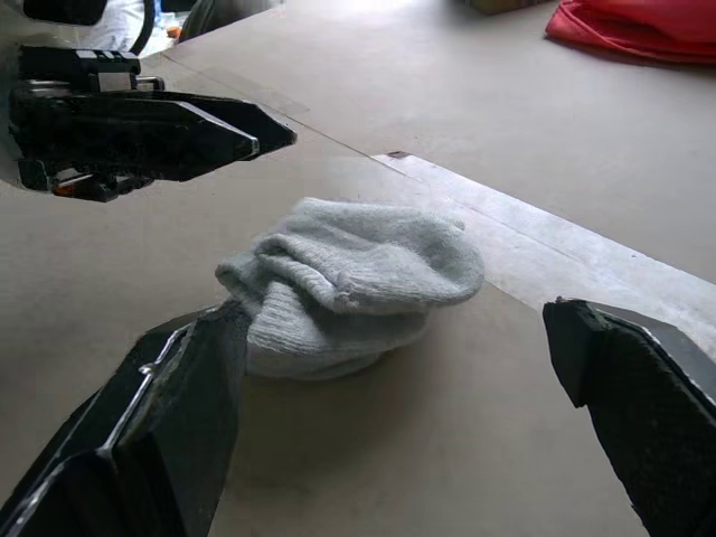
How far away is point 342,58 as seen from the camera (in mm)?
428

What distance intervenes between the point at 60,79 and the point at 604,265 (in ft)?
0.800

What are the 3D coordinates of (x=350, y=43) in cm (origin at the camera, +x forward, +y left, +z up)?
(45.6, 0.5, 23.4)

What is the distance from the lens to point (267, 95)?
37.7cm

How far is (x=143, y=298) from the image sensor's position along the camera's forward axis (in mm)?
221

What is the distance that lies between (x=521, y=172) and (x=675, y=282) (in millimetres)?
105

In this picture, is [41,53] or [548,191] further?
[548,191]

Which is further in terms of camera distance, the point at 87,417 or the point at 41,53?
the point at 41,53

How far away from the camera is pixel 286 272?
6.97 inches

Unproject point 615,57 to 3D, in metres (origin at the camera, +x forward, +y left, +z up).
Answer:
(0.362, -0.217, 0.175)

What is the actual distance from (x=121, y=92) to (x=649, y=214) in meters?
0.253

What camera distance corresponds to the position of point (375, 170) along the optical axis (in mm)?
282

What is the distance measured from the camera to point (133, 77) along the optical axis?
191mm

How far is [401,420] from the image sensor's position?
0.160m

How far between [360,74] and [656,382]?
1.270 feet

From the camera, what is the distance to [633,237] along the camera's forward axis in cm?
21.5

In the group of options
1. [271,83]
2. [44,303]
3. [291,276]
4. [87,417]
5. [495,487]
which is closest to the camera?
[87,417]

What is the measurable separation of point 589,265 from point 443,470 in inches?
4.81

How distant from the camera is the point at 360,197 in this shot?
10.13 inches

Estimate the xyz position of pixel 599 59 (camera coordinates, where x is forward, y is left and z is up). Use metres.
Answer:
(0.362, -0.202, 0.173)

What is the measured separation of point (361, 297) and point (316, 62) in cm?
34.4

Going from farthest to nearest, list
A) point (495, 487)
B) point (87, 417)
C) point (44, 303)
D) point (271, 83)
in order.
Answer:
point (271, 83)
point (44, 303)
point (495, 487)
point (87, 417)
